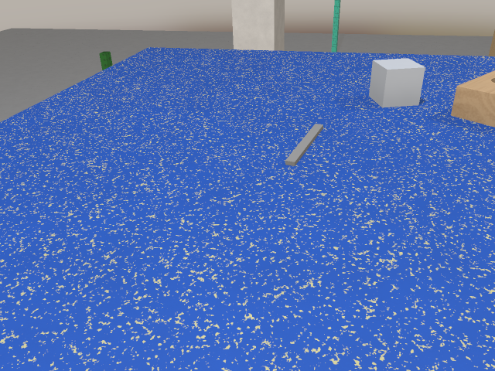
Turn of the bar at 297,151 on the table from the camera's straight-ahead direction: 25°
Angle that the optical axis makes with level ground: 29°
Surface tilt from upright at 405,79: 0°
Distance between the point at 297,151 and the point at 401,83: 20.1 cm
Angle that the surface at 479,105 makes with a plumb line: 0°
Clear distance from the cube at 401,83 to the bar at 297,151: 10.7 cm
